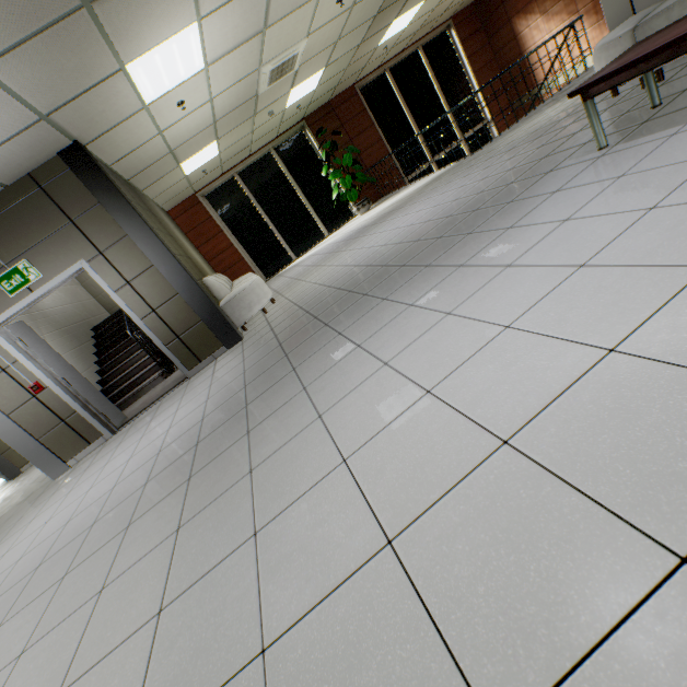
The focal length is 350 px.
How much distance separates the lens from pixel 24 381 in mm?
4839

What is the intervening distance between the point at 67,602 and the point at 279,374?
193 centimetres

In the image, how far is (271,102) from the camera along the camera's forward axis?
25.3 ft

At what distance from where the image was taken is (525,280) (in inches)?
76.6

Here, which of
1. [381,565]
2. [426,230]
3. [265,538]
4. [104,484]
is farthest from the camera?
[426,230]

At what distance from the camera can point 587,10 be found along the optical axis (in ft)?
30.3

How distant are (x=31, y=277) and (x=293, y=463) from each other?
4.98 meters

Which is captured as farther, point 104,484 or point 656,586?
point 104,484

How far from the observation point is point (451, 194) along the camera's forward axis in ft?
17.1

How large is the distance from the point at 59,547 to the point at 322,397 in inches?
101

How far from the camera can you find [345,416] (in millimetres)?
1896

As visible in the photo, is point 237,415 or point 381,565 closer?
point 381,565

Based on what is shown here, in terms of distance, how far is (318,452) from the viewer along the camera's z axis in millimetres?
1764

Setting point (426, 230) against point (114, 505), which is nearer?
point (114, 505)

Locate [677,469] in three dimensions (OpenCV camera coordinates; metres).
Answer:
(0.79, 0.30, 0.84)

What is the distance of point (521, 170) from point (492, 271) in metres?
2.49

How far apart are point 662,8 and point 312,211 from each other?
9.29 metres

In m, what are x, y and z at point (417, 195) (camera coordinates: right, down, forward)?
(1.54, -3.08, 7.27)

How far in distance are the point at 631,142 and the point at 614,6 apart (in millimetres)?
2958

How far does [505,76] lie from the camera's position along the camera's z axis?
1217 centimetres

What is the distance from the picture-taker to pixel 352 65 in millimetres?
9133

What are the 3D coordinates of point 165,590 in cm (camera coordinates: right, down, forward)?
(-80, 112, 159)

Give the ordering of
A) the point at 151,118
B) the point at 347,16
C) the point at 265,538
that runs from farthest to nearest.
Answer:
the point at 347,16, the point at 151,118, the point at 265,538
